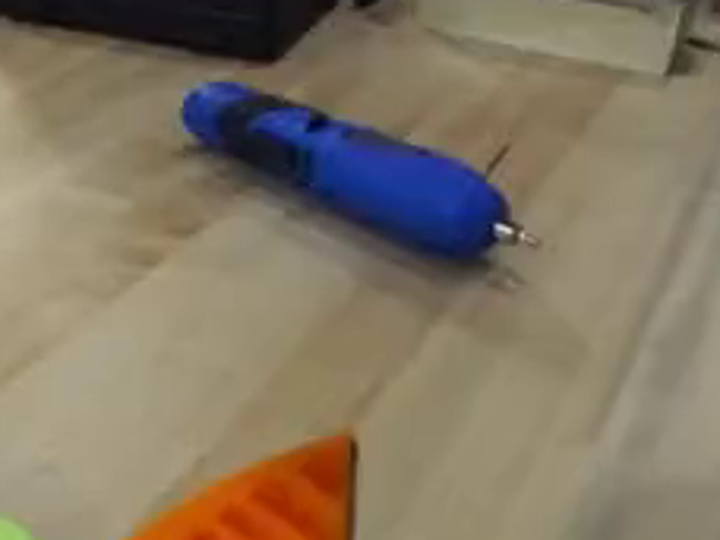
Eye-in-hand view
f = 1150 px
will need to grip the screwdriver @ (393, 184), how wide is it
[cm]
4.4
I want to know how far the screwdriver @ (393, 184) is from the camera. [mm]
572
